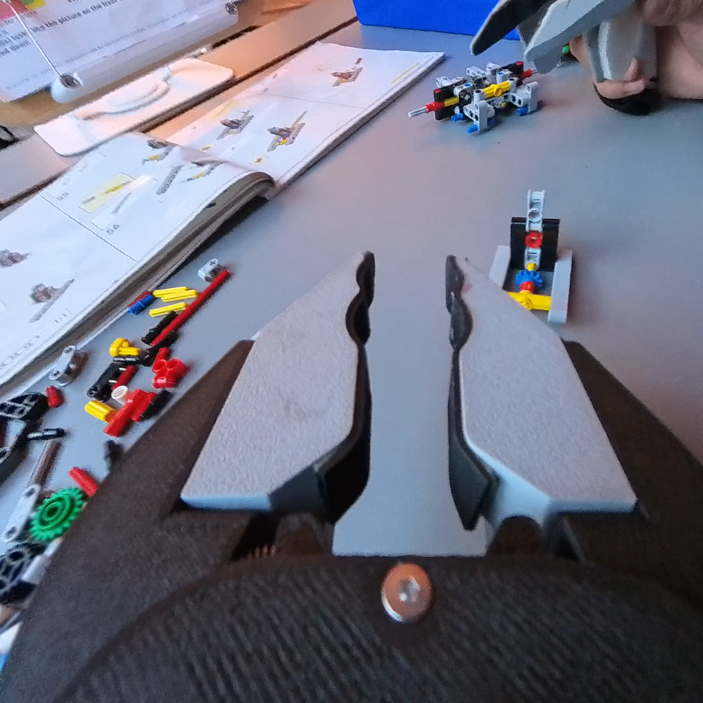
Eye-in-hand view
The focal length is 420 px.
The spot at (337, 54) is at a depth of 0.48 m.
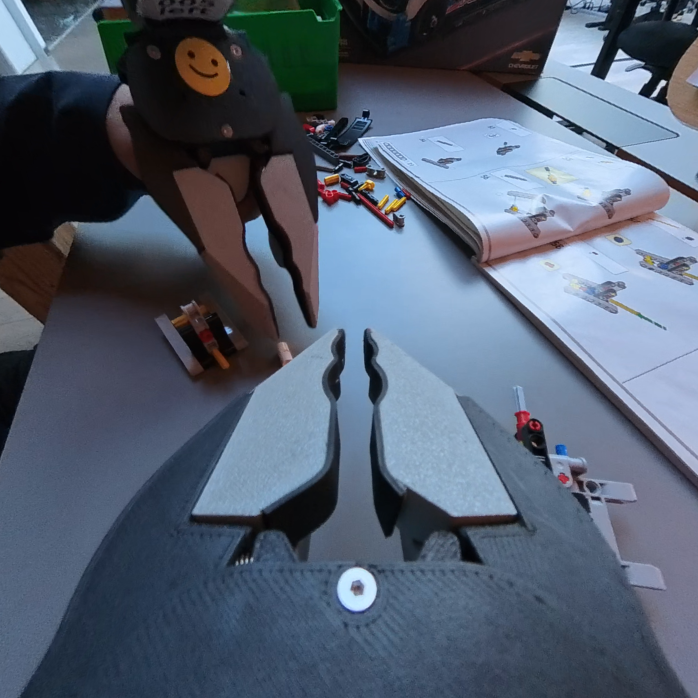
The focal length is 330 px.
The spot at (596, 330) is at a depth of 0.22 m.
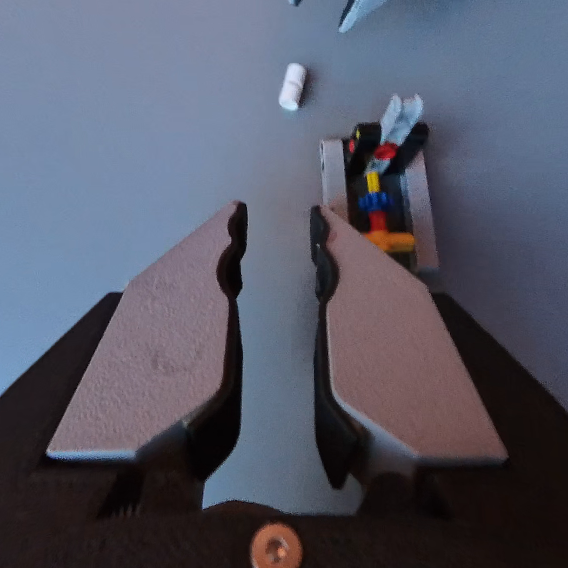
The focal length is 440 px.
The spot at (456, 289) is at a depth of 0.17 m.
